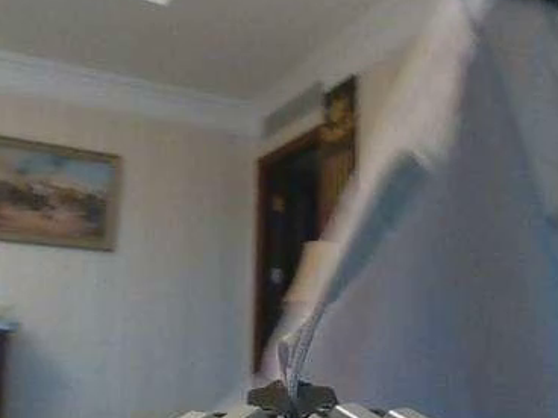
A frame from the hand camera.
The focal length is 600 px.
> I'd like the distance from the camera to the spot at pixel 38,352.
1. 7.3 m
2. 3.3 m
2
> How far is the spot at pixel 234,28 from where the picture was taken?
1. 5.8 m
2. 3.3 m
2
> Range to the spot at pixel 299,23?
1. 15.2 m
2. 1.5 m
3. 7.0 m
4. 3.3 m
4
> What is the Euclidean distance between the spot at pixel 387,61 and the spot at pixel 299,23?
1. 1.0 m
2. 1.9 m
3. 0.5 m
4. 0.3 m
3
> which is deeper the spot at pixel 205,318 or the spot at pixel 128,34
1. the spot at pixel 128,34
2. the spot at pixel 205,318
2
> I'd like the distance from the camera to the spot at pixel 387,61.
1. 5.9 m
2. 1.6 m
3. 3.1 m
3
